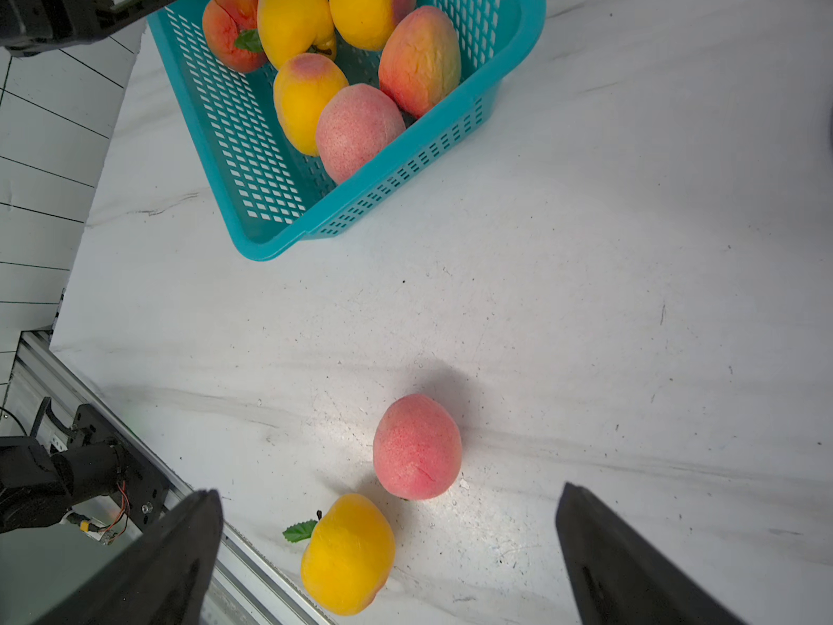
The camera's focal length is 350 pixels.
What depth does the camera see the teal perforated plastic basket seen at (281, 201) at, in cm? 34.8 cm
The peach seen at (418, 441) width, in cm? 6.7 cm
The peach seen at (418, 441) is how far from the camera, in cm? 26.0 cm
